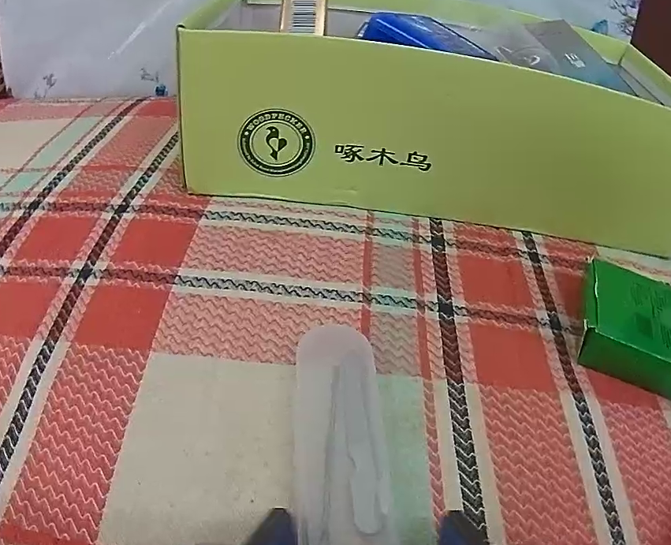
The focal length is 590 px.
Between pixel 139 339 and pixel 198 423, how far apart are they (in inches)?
1.85

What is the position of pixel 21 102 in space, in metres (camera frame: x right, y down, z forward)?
(-0.248, -0.145, 0.409)

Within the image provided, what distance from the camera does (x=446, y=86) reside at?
0.254 m

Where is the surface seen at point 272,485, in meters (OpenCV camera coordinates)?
(-0.020, 0.064, 0.170)

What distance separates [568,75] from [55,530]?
331 mm

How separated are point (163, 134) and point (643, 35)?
1.160ft

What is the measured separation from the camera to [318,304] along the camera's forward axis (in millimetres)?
238

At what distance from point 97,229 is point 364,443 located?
0.168 meters

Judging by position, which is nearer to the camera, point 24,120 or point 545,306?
point 545,306

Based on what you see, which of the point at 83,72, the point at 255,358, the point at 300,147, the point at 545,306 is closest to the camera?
the point at 255,358

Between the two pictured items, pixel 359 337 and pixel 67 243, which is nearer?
pixel 359 337

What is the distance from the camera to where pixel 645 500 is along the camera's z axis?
175 millimetres

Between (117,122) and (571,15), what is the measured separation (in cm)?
32.6

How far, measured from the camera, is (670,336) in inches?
8.76

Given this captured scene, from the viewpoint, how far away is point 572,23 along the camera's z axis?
1.263 ft

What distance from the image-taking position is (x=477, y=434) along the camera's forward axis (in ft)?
0.629

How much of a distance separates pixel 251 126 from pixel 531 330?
0.517 feet

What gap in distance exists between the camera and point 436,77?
0.251m

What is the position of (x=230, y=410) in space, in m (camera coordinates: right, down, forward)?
(-0.036, 0.046, 0.192)

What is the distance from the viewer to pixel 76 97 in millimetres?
431

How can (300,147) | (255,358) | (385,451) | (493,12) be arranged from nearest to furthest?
(385,451), (255,358), (300,147), (493,12)

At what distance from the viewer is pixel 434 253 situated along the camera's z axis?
276 millimetres

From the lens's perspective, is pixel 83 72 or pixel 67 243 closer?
pixel 67 243
